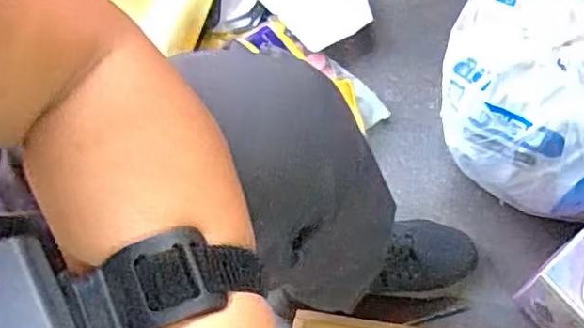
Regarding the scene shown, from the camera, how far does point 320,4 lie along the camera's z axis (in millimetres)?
870

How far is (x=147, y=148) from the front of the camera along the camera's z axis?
10.03 inches

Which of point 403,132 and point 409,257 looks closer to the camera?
point 409,257

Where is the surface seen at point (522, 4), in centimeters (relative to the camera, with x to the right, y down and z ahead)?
(23.6, -16.5, 59.4)

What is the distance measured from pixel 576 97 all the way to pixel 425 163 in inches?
9.25

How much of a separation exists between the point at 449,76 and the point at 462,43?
1.69 inches

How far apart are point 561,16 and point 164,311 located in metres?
0.52

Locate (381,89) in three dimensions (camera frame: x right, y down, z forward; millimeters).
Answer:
(125, -102, 824)

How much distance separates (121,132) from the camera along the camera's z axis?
10.06 inches

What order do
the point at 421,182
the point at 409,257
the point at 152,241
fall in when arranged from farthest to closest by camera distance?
the point at 421,182 → the point at 409,257 → the point at 152,241

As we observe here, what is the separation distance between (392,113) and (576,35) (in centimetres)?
28.8

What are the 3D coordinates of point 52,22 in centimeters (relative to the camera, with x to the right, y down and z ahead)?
(-9.0, -5.4, 25.4)

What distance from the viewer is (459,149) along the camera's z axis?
663 millimetres

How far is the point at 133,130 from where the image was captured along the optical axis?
25.7 cm

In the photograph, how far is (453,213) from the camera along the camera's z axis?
2.412 feet

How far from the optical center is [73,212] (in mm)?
257

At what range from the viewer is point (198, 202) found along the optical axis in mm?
253

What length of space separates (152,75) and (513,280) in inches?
21.85

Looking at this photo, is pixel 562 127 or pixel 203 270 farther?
pixel 562 127

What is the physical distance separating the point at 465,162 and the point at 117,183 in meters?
0.49

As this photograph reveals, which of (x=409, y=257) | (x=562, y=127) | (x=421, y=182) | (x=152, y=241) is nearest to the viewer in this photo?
(x=152, y=241)

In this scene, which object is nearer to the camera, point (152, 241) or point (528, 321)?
point (152, 241)

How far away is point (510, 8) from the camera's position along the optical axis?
59.8cm
